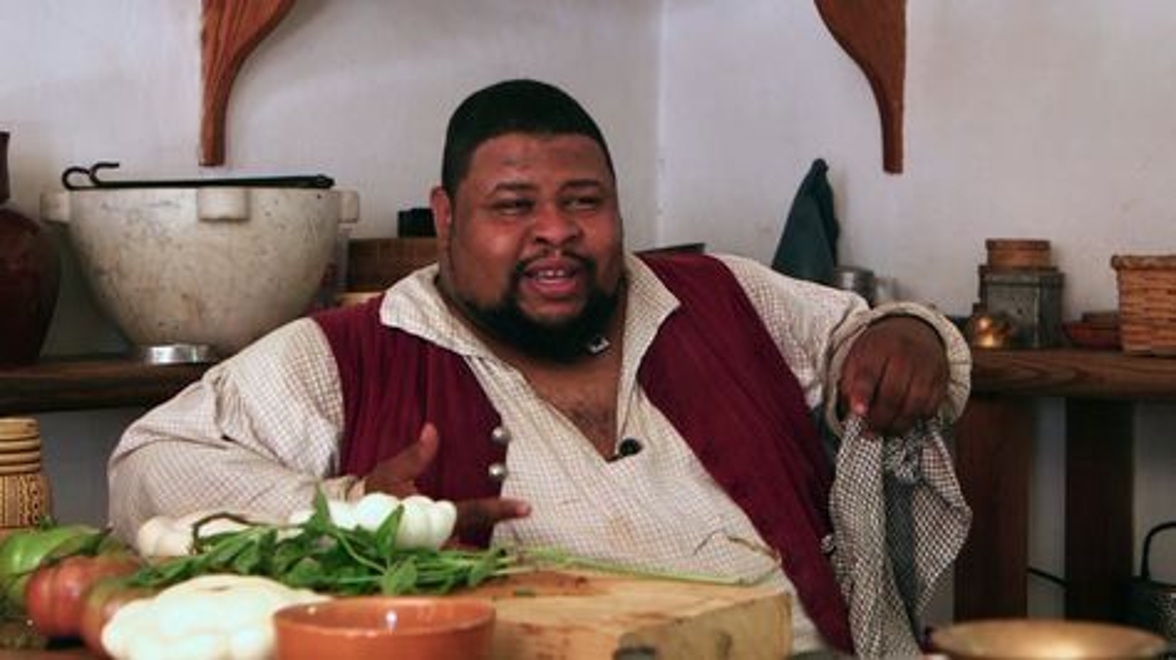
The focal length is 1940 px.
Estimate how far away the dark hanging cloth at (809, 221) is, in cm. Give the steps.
Edge pixels: (824, 160), (795, 278)
True size: about 24.9 cm
Apparent size = sqrt((824 - 795)^2 + (278 - 160)^2) = 122 px
Depth = focal length * true size / apparent size = 1940 * 24.9 / 122 = 396.0 cm
